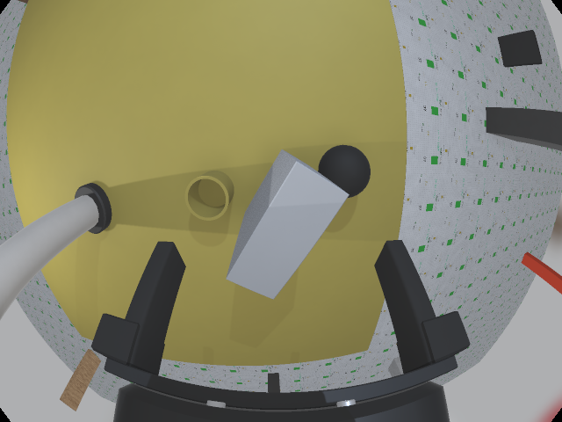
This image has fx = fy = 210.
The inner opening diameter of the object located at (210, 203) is 4.9 cm.
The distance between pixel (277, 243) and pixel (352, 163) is 13.4 cm.
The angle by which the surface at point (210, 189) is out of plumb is 90°.
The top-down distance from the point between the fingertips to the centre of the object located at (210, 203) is 8.2 cm.
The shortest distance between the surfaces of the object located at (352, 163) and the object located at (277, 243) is 0.7 cm.
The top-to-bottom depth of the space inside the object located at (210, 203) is 4.1 cm.
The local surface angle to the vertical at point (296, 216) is 90°.
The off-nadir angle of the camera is 20°.
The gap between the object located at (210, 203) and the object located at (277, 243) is 2.4 cm.
